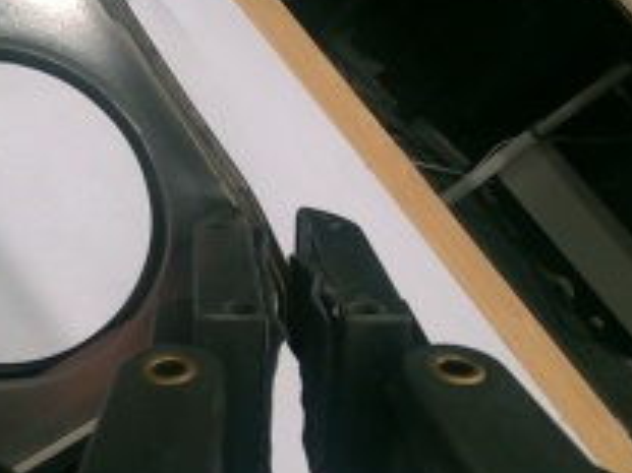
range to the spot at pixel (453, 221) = 21 in.
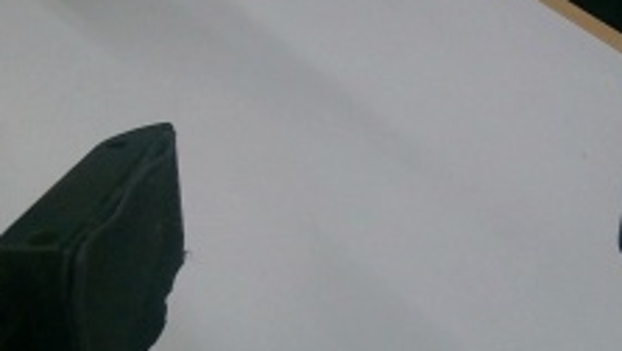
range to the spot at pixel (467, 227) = 9 in.
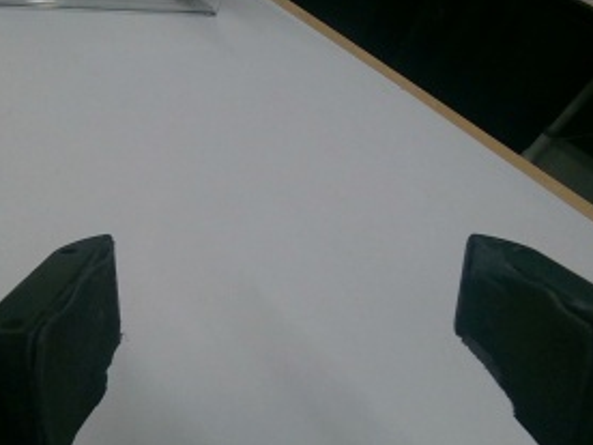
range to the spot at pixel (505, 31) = 63 in.
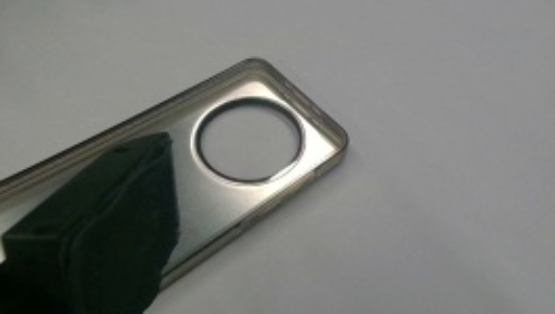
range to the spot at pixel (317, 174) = 9 in.
